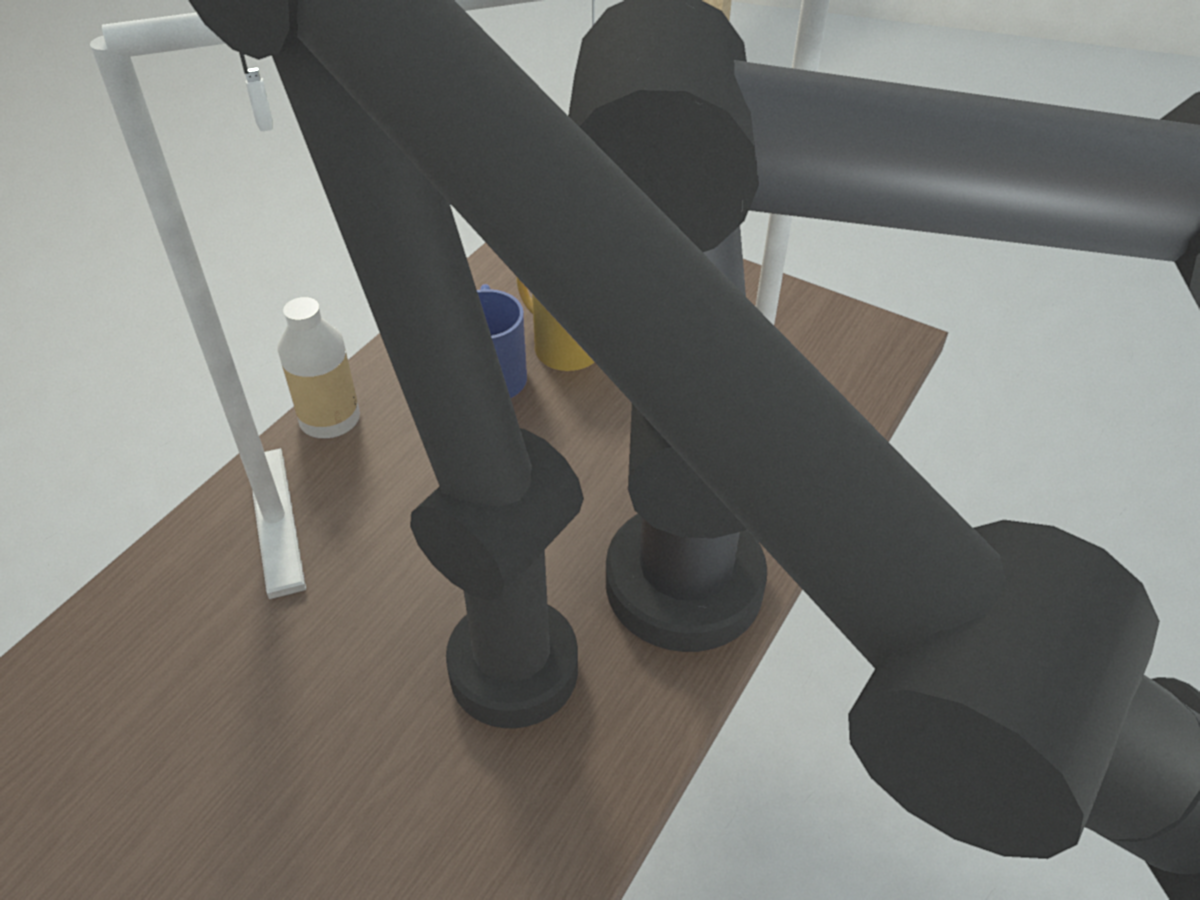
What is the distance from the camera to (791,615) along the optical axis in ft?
5.507

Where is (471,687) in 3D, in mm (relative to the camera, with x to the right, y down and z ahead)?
(-94, 174, 755)

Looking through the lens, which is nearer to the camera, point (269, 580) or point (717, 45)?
point (717, 45)

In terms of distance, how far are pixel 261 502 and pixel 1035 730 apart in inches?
27.60

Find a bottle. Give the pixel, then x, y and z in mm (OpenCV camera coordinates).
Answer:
[317, 371], at (-250, -69, 912)

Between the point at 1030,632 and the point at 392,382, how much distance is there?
792 mm

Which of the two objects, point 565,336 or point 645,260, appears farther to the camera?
point 565,336

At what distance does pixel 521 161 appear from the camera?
0.382 m

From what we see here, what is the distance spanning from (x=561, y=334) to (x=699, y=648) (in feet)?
1.153

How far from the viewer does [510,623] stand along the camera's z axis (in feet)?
2.304

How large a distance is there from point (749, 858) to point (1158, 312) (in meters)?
1.538

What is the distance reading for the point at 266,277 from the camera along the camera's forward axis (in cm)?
227.0

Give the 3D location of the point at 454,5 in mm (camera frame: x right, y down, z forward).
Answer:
(-58, -179, 414)

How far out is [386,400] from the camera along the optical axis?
100.8 cm

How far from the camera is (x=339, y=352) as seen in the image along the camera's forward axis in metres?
0.920

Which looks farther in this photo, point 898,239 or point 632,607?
point 898,239

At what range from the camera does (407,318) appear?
21.08 inches

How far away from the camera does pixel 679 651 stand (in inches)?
32.00
